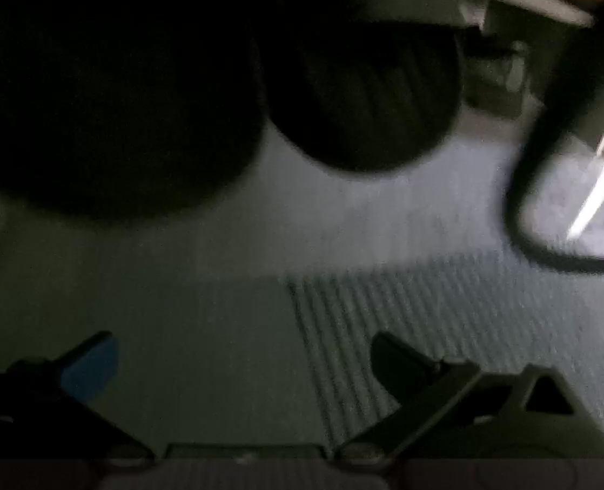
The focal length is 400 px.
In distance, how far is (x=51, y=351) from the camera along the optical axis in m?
0.226

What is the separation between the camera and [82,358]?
0.339ft

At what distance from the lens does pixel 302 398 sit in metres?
0.236

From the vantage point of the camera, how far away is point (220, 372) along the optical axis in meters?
0.242

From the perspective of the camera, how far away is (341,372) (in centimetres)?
25.3

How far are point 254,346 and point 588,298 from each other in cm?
32.9

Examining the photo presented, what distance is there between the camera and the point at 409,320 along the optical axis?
290 mm

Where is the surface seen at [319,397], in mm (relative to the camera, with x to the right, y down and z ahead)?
(13, 95, 238)

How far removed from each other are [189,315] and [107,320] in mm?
59

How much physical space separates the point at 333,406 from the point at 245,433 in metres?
0.056

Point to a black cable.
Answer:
[519,192]

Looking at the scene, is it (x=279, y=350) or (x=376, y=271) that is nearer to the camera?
(x=279, y=350)

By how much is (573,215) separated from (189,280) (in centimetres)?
45.1

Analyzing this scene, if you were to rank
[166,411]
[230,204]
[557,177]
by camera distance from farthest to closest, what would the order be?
[557,177], [230,204], [166,411]

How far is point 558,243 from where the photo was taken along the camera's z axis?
37.8cm

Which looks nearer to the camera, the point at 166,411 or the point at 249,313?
the point at 166,411

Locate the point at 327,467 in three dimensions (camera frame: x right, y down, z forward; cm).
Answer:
(0.5, 3.6, 5.8)

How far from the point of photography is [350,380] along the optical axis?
250mm

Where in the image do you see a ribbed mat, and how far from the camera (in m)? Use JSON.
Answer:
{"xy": [440, 327], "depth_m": 0.288}
